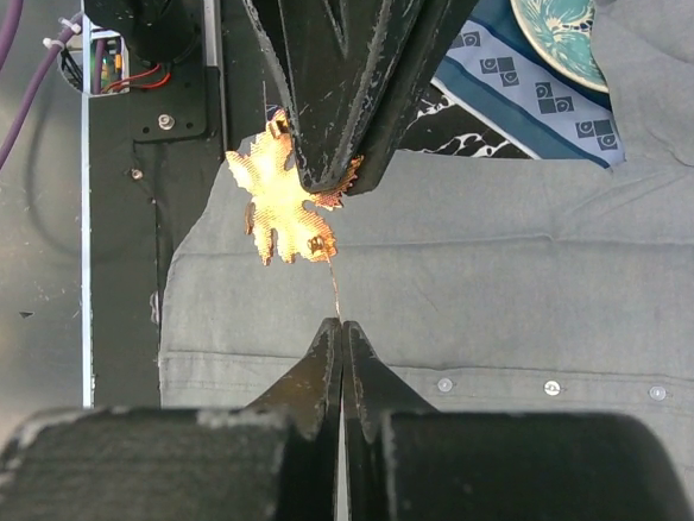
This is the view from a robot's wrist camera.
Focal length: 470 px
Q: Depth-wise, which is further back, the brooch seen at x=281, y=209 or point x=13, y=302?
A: point x=13, y=302
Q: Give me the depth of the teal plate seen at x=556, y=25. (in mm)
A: 426 mm
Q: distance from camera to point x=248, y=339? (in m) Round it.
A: 0.39 m
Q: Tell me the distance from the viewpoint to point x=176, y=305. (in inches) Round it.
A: 16 in
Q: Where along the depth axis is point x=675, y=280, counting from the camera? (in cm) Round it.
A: 39 cm
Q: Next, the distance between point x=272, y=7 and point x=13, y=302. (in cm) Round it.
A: 41 cm
